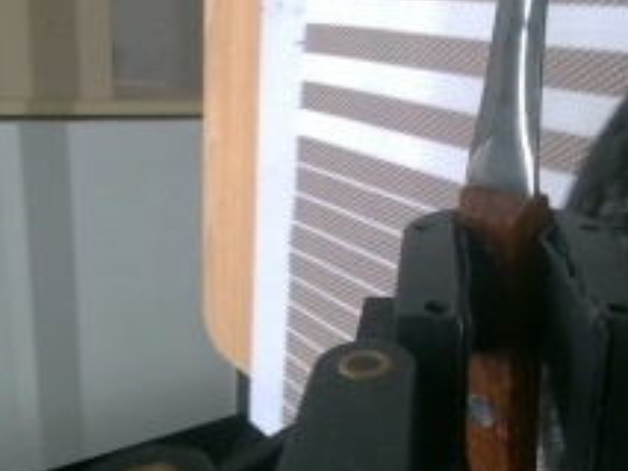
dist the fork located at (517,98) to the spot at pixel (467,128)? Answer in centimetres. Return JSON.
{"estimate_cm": 10.2}

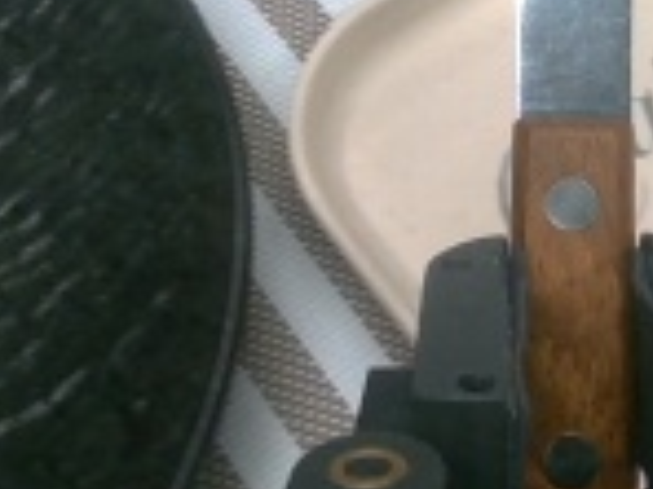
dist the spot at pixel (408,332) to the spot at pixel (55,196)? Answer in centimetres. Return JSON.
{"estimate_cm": 6.9}

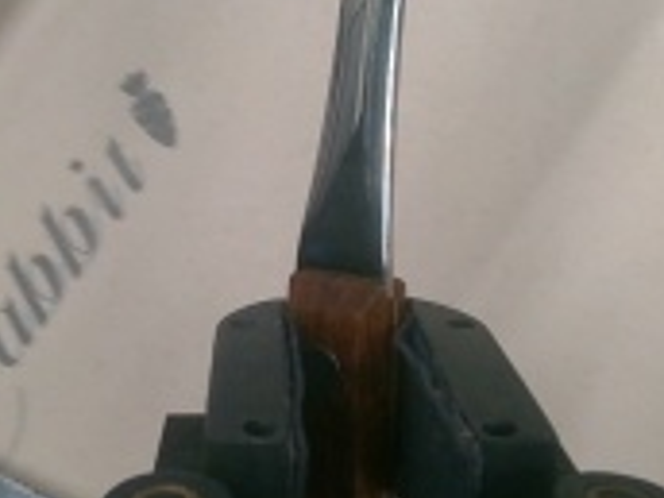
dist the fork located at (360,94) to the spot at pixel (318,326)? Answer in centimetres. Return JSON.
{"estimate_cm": 2.8}

